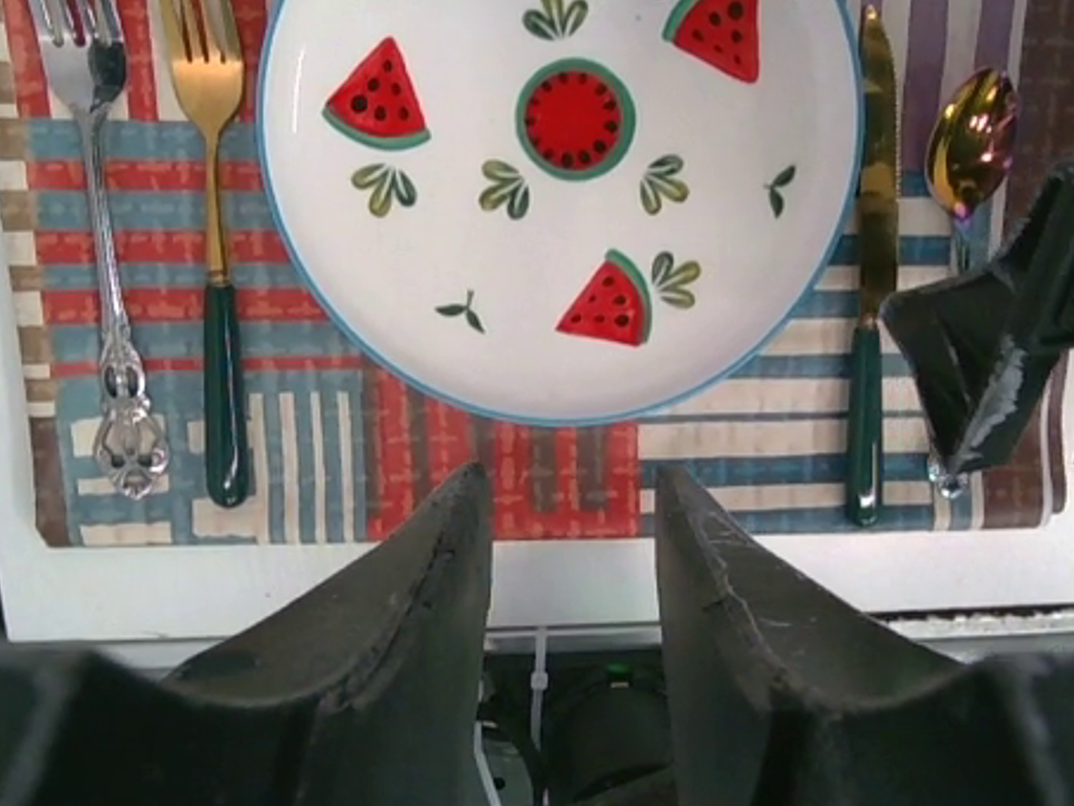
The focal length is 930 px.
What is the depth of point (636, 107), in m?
0.328
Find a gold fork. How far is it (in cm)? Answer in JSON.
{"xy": [200, 20], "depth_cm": 31.2}
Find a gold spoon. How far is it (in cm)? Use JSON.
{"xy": [968, 157], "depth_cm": 33.6}
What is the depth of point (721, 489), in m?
0.371
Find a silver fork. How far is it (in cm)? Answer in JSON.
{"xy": [79, 27], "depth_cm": 30.5}
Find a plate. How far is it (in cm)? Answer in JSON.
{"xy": [563, 74], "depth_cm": 32.3}
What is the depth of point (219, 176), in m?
0.326
